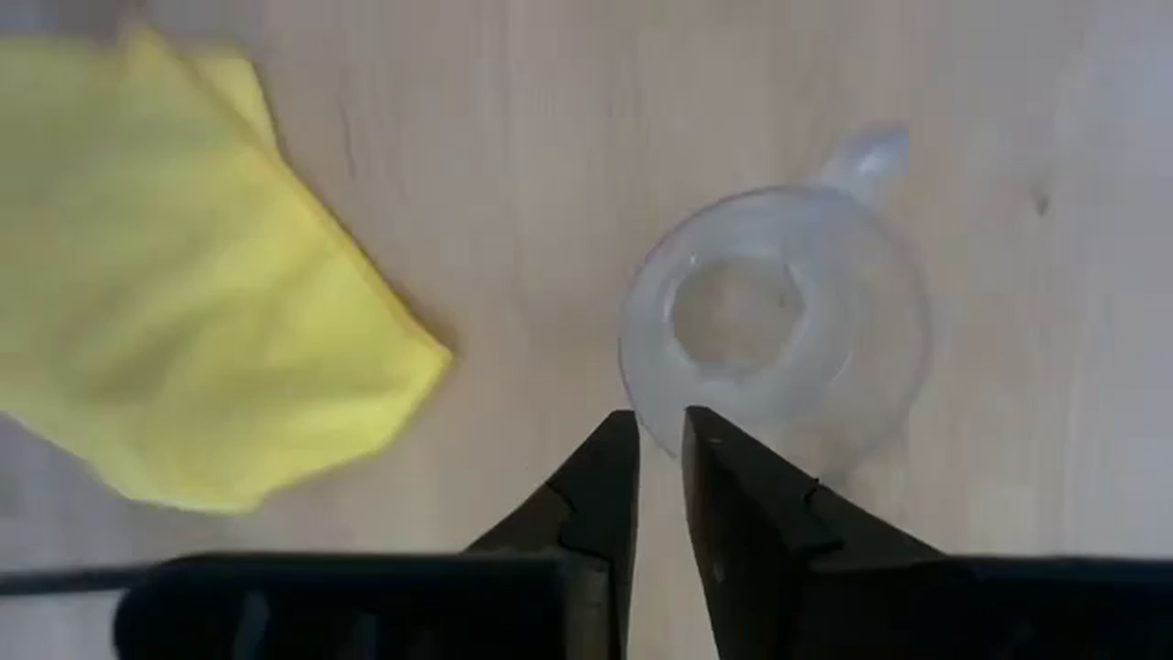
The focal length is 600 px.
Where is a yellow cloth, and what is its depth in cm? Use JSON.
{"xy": [184, 292], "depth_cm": 21.8}
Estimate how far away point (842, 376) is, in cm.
22.2
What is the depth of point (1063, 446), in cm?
21.8
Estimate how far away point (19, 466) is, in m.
0.258
